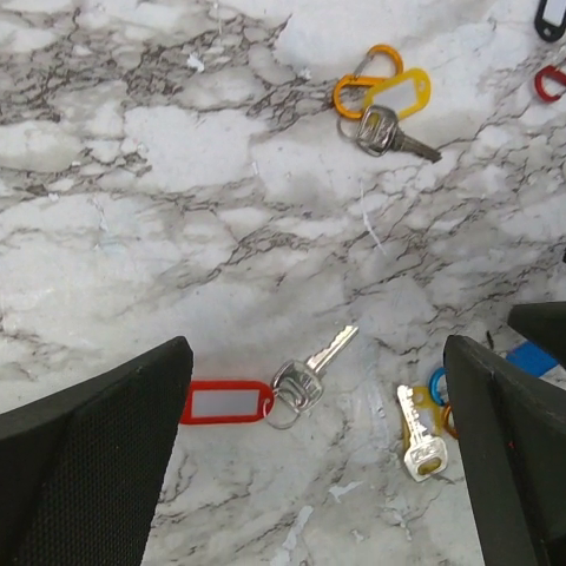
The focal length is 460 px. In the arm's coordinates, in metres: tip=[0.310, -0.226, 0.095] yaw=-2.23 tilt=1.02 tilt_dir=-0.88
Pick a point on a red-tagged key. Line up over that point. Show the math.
Red-tagged key: pixel (224, 401)
Going straight down, the gripper lands at: (268, 344)
Offset right in the picture ≈ -0.020 m
Offset up in the picture ≈ -0.026 m
Picture right, in the arm's axes = (cos(yaw), sin(yaw)) = (cos(-2.23), sin(-2.23)) = (-0.612, -0.790)
Picture up, in the arm's axes = (-sin(yaw), cos(yaw)) = (0.790, -0.612)
Move = offset right · picture right + offset up · picture up = -0.020 · (-0.612, -0.790) + (-0.026) · (0.790, -0.612) = (-0.008, 0.032) m
New position = tip + move = (0.310, -0.226) + (-0.008, 0.032) = (0.302, -0.194) m
Length of the move = √((-0.008)² + 0.032²) = 0.033 m
Lined up to begin with (within 0.02 m)? 0.033 ≥ 0.02, so no
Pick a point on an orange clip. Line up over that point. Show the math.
Orange clip: pixel (355, 79)
Going straight down, the gripper lands at: (268, 344)
Offset right in the picture ≈ 0.043 m
Offset up in the picture ≈ 0.140 m
Picture right, in the arm's axes = (cos(yaw), sin(yaw)) = (cos(-2.23), sin(-2.23)) = (-0.612, -0.790)
Picture up, in the arm's axes = (-sin(yaw), cos(yaw)) = (0.790, -0.612)
Move = offset right · picture right + offset up · picture up = 0.043 · (-0.612, -0.790) + 0.140 · (0.790, -0.612) = (0.084, -0.120) m
New position = tip + move = (0.310, -0.226) + (0.084, -0.120) = (0.394, -0.346) m
Length of the move = √(0.084² + (-0.120)²) = 0.146 m
Lined up to begin with (within 0.02 m)? 0.146 ≥ 0.02, so no
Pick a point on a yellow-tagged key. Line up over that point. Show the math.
Yellow-tagged key: pixel (405, 93)
Going straight down, the gripper lands at: (268, 344)
Offset right in the picture ≈ 0.074 m
Offset up in the picture ≈ 0.138 m
Picture right, in the arm's axes = (cos(yaw), sin(yaw)) = (cos(-2.23), sin(-2.23)) = (-0.612, -0.790)
Picture up, in the arm's axes = (-sin(yaw), cos(yaw)) = (0.790, -0.612)
Move = offset right · picture right + offset up · picture up = 0.074 · (-0.612, -0.790) + 0.138 · (0.790, -0.612) = (0.064, -0.143) m
New position = tip + move = (0.310, -0.226) + (0.064, -0.143) = (0.374, -0.369) m
Length of the move = √(0.064² + (-0.143)²) = 0.157 m
Lined up to begin with (within 0.02 m)? 0.157 ≥ 0.02, so no
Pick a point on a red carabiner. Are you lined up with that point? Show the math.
Red carabiner: pixel (552, 71)
Going straight down, the gripper lands at: (268, 344)
Offset right in the picture ≈ 0.179 m
Offset up in the picture ≈ 0.171 m
Picture right, in the arm's axes = (cos(yaw), sin(yaw)) = (cos(-2.23), sin(-2.23)) = (-0.612, -0.790)
Picture up, in the arm's axes = (-sin(yaw), cos(yaw)) = (0.790, -0.612)
Move = offset right · picture right + offset up · picture up = 0.179 · (-0.612, -0.790) + 0.171 · (0.790, -0.612) = (0.026, -0.246) m
New position = tip + move = (0.310, -0.226) + (0.026, -0.246) = (0.336, -0.472) m
Length of the move = √(0.026² + (-0.246)²) = 0.247 m
Lined up (within 0.02 m)? 0.247 ≥ 0.02, so no
